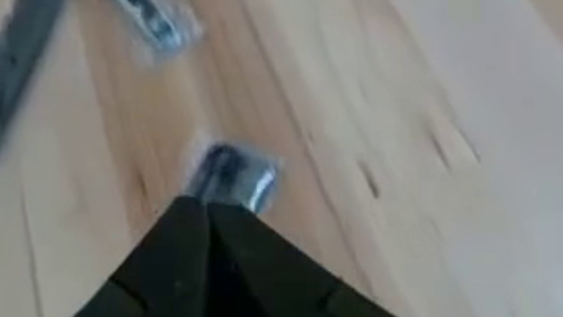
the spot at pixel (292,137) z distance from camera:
27.0 cm
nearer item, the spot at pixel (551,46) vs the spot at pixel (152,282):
the spot at pixel (152,282)
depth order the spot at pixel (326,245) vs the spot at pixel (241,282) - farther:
the spot at pixel (326,245)
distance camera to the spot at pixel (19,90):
30.3 cm
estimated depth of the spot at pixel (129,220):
26.9 cm
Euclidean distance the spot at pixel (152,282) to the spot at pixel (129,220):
20.1 cm
